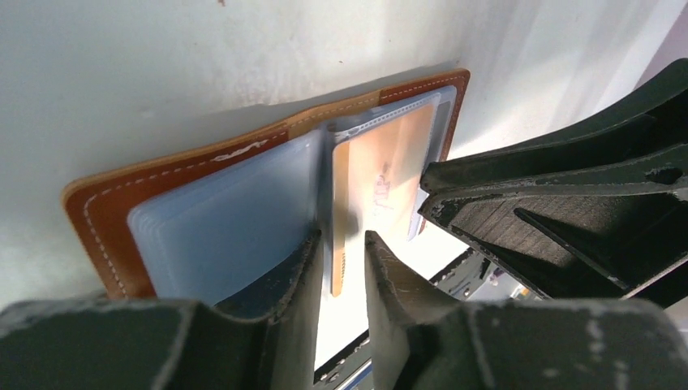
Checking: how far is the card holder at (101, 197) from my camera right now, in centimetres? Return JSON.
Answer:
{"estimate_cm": 8.0}
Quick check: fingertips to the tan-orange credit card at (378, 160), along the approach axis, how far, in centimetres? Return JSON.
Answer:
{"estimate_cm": 2.2}
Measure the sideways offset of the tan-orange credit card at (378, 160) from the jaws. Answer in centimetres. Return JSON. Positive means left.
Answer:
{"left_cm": -1.5}
